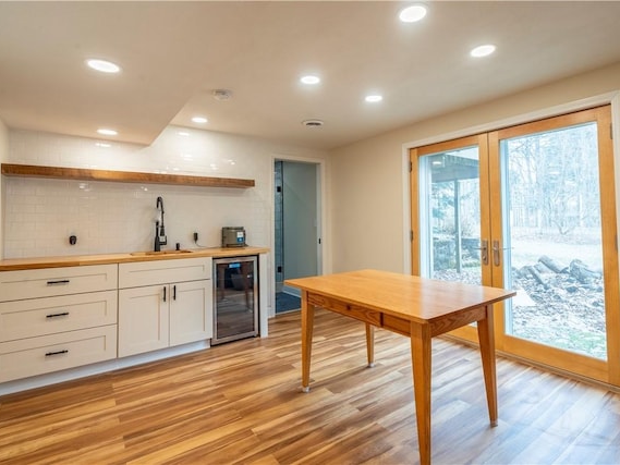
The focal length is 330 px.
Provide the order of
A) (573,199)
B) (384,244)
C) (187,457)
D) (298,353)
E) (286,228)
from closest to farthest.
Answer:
(187,457) < (573,199) < (298,353) < (384,244) < (286,228)

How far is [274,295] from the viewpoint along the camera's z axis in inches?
172

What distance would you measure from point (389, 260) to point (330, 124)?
69.7 inches

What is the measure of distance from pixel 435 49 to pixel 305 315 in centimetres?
200

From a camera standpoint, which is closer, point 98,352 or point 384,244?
point 98,352

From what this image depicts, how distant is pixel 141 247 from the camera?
3532mm

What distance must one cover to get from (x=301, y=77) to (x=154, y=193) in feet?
6.96

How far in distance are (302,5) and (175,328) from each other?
9.14 ft

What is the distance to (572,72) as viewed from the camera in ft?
7.74

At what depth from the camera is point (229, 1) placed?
143cm

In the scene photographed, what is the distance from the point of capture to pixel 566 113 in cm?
247

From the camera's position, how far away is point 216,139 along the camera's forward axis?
13.1 feet

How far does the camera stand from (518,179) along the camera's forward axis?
9.29 ft

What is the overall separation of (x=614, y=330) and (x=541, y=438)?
1.12 m

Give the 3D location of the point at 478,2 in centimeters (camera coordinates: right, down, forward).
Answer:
(85, -116, 161)

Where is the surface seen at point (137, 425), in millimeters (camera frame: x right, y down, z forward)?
(-1056, 1187, 2056)

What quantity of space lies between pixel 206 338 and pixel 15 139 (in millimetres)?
2462

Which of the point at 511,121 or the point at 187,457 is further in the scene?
the point at 511,121

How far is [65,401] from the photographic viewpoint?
238cm

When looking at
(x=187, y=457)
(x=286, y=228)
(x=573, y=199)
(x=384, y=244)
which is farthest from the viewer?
(x=286, y=228)

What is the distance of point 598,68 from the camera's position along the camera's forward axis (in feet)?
7.48

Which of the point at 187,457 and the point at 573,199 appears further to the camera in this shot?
the point at 573,199

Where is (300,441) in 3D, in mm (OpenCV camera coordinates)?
(-52, 1174, 1835)
